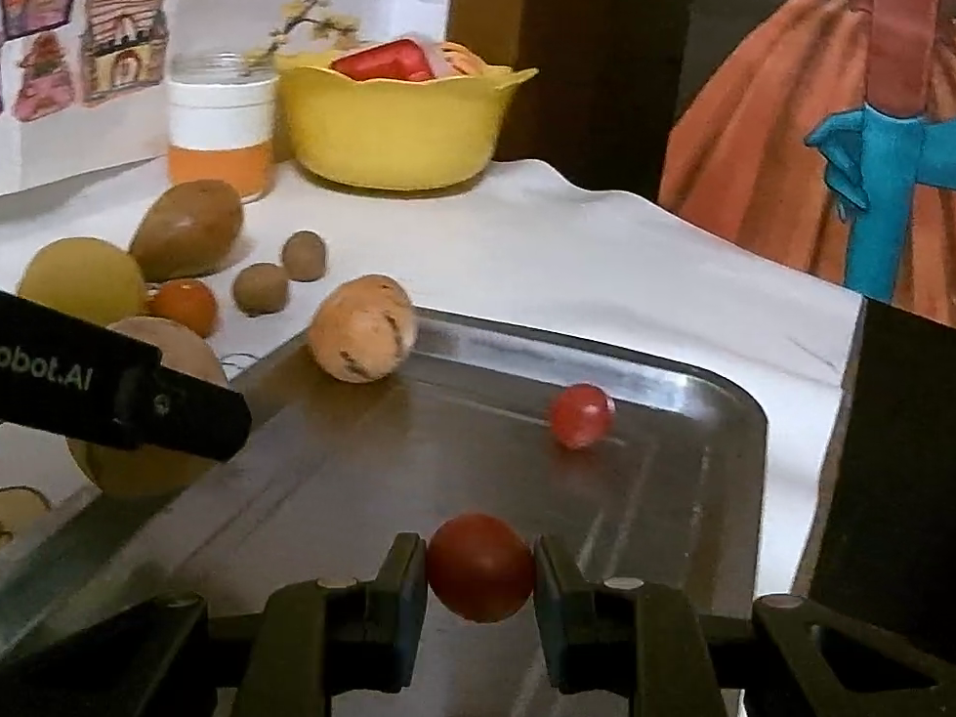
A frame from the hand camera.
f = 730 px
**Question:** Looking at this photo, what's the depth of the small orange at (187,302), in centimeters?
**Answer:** 32.1 centimeters

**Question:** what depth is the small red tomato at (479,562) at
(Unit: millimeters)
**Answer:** 142 millimeters

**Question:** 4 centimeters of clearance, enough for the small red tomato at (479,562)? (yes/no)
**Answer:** Yes

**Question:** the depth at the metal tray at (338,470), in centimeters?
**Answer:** 26.0 centimeters

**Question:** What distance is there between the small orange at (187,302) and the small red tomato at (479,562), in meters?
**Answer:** 0.236 meters

